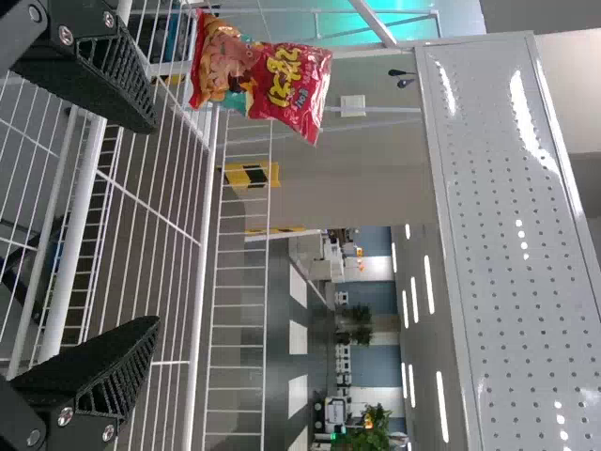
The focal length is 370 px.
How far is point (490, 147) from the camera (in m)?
0.543
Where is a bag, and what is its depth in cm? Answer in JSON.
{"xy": [260, 76], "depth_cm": 54.4}
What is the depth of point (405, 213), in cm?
217.5
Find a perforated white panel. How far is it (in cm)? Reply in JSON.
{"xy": [516, 236], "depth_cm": 49.7}
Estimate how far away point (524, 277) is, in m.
0.477
